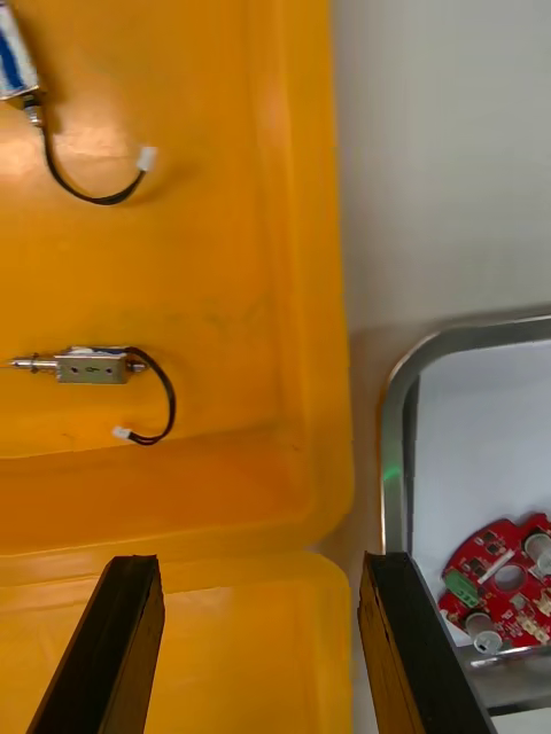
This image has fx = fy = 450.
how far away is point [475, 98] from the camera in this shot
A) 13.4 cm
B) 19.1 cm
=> B
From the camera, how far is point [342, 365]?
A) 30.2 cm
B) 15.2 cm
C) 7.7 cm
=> B
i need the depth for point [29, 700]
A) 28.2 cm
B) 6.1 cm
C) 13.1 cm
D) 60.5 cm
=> A
